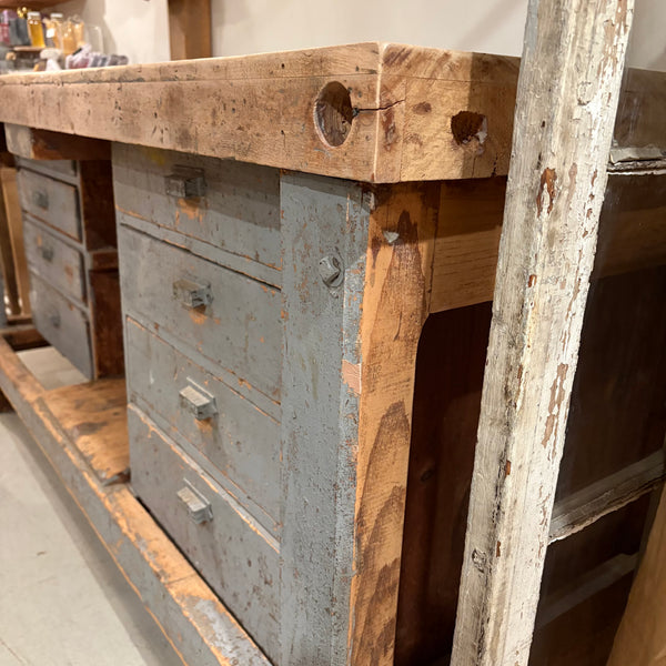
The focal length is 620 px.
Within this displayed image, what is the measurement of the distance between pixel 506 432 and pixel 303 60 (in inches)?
14.4

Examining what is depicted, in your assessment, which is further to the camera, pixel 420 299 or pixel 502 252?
pixel 420 299

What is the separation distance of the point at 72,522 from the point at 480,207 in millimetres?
1419

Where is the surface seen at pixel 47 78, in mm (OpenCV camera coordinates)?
(-512, -457, 1107)

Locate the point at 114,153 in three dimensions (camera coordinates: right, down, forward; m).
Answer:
(-0.39, -0.32, 1.10)

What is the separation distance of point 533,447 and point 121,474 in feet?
3.30

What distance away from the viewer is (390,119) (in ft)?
1.58

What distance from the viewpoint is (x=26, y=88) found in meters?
1.21

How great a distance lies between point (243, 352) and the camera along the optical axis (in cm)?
83

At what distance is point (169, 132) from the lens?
0.76m

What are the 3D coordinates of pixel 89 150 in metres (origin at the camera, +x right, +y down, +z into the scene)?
(-0.54, -0.41, 1.38)

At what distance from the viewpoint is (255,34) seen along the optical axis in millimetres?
1759

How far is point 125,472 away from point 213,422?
0.48 meters

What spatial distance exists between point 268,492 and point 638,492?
457 mm

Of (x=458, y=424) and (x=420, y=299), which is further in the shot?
(x=458, y=424)

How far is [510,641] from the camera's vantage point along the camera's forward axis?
24.0 inches

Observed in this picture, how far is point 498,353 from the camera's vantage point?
523 mm

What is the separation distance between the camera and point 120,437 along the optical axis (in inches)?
57.7

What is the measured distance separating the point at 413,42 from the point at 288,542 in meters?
1.04

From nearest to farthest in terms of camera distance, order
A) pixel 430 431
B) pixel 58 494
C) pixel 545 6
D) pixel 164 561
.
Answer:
pixel 545 6, pixel 430 431, pixel 164 561, pixel 58 494

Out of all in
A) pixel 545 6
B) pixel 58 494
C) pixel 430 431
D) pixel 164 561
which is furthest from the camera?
pixel 58 494

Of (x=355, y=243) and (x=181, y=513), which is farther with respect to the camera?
(x=181, y=513)

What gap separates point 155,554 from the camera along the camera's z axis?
108 cm
